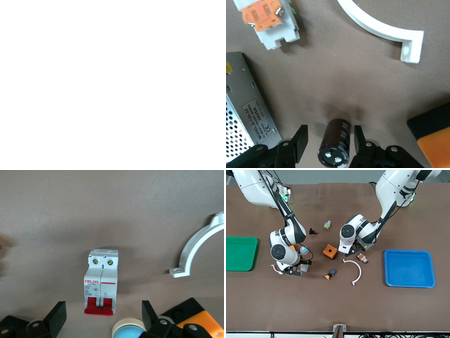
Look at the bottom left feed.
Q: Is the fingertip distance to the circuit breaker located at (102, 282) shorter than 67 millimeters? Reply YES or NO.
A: YES
